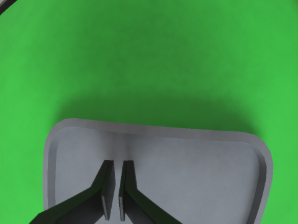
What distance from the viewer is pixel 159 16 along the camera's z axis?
0.115 m

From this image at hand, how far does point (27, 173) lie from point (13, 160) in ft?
0.095

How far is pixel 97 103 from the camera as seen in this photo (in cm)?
10.9

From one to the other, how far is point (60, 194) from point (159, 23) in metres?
0.164

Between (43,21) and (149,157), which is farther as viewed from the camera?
(43,21)

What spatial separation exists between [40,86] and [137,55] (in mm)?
99

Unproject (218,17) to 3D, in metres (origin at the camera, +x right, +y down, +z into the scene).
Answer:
(0.063, -0.080, 0.107)

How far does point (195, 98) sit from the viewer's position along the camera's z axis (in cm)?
10.0

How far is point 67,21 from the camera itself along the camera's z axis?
5.19 inches

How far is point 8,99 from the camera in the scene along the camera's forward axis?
0.424 feet

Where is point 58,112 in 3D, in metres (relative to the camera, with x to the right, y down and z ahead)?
(-0.076, 0.000, 0.114)

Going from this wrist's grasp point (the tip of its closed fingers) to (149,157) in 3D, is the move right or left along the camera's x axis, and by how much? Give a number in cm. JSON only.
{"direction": "right", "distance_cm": 1.8}

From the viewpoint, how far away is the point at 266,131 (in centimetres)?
8.8

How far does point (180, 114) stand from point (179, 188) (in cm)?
4.8

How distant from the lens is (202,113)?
9.7 centimetres

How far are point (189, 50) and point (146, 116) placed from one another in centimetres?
5.8

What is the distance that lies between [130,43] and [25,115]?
125 mm

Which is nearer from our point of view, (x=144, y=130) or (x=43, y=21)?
(x=144, y=130)

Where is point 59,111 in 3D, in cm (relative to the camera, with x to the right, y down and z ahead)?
(-7.4, 0.0, 11.3)

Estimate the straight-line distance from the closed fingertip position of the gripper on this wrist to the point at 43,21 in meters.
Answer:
0.201

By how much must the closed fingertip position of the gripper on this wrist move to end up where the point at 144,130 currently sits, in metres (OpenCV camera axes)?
(0.015, -0.026, 0.001)

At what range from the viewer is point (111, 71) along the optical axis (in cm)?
11.2

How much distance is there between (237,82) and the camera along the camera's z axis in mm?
97
